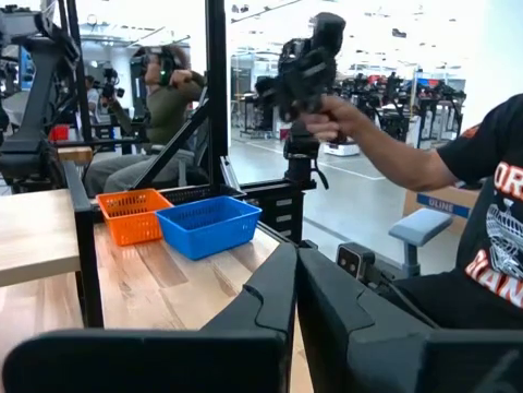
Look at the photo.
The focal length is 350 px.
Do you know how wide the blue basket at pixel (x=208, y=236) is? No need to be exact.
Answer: 16 cm
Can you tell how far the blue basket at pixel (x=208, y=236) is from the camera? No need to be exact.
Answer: 56 cm
